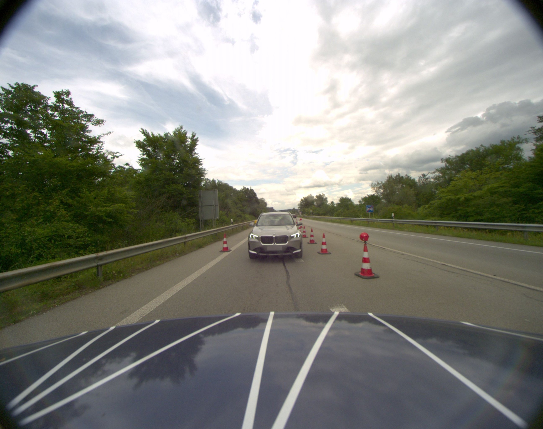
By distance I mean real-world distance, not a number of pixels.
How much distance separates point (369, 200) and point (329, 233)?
37.4 metres

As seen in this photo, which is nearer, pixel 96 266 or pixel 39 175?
pixel 96 266

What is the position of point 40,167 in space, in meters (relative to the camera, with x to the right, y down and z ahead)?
(-7.86, -1.65, 6.46)

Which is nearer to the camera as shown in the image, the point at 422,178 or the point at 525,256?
the point at 525,256

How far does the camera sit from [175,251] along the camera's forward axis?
26.3 feet

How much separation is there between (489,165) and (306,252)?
69.6 feet

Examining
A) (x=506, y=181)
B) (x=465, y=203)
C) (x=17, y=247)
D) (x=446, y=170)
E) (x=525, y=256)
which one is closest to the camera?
(x=17, y=247)

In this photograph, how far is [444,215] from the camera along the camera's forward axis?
709 inches

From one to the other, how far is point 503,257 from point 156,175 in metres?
19.6

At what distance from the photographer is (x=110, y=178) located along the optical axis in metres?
7.79

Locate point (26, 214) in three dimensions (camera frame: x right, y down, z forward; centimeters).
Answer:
(-798, -6, 619)

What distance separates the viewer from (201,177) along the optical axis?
15.4 meters

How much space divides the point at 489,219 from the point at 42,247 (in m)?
21.0

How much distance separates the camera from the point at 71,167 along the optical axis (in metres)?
6.58

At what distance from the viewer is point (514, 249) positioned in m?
7.22

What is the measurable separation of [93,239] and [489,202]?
68.9ft

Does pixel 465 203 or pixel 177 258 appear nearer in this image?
pixel 177 258

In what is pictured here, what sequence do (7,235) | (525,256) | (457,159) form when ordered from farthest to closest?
(457,159) > (525,256) > (7,235)

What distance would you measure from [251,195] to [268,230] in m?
43.6

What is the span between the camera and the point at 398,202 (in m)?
42.7

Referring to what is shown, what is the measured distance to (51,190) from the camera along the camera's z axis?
7.35 m

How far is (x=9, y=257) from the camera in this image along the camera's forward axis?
14.1 feet

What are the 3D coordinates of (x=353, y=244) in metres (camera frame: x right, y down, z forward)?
(4.03, 1.41, 9.52)
